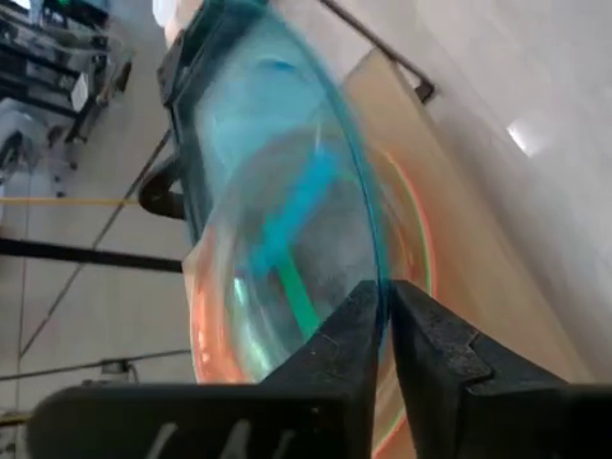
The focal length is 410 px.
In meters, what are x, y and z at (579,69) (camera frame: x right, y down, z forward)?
(0.110, -0.065, 0.155)

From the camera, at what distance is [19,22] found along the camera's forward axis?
358.1 cm

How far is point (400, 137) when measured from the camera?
0.161 meters

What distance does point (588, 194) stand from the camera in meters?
0.147

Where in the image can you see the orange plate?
(412, 218)

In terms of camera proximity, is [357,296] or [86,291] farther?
[86,291]

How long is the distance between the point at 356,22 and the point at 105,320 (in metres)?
3.002

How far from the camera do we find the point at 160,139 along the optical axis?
2.628 meters

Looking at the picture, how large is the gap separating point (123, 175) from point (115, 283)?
0.745 meters

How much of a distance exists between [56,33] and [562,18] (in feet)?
14.606

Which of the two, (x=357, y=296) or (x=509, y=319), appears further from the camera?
(x=509, y=319)

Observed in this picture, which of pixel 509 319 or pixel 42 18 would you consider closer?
pixel 509 319

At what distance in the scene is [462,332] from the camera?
0.072m

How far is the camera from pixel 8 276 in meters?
4.934

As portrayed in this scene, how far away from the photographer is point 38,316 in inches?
153.40

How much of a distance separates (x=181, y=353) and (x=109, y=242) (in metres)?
1.296

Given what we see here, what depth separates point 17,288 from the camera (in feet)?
15.023

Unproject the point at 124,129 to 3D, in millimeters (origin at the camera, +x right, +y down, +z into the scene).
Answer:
(-1284, -713, 3088)
